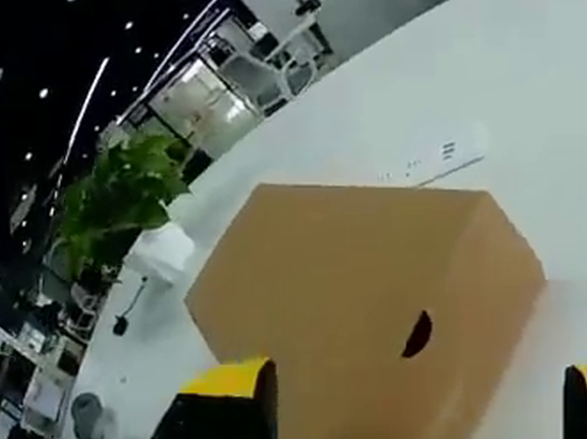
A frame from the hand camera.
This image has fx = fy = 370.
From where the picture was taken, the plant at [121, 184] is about 694 mm away.
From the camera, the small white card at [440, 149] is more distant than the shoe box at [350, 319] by 185 mm.
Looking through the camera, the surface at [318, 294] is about 209 mm away.
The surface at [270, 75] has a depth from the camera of 2415 mm.
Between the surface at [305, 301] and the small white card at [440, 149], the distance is 240 mm.
